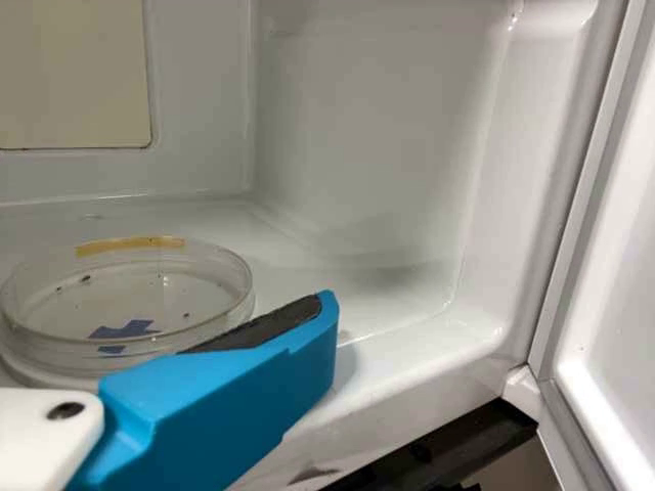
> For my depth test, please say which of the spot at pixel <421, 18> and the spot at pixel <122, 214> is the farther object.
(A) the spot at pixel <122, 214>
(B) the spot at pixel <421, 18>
A
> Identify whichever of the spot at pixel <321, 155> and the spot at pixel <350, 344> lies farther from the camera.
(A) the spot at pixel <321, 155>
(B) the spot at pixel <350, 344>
A
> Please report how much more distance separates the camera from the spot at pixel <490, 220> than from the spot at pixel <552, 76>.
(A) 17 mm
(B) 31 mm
B
